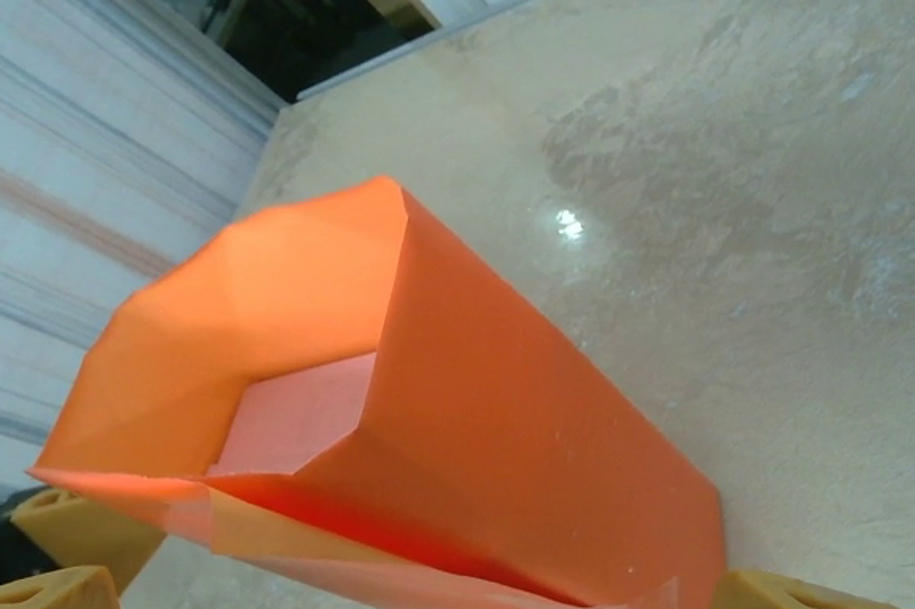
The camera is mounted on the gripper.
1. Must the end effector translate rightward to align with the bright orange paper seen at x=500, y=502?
yes
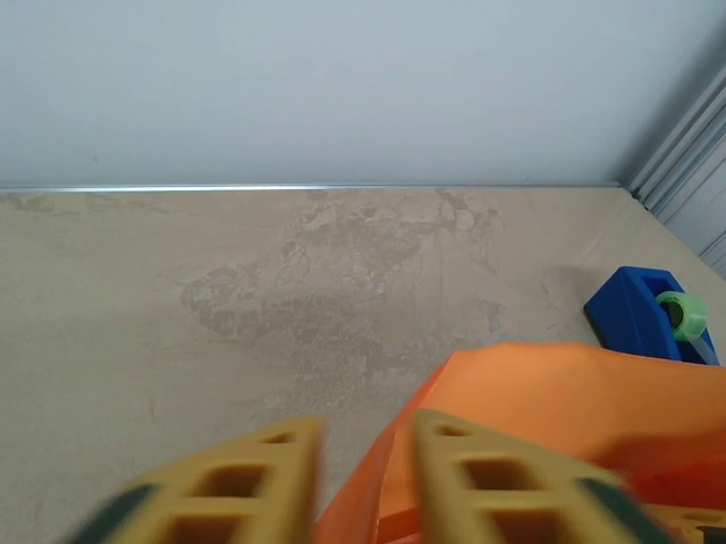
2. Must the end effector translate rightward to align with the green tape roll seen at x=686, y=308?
yes
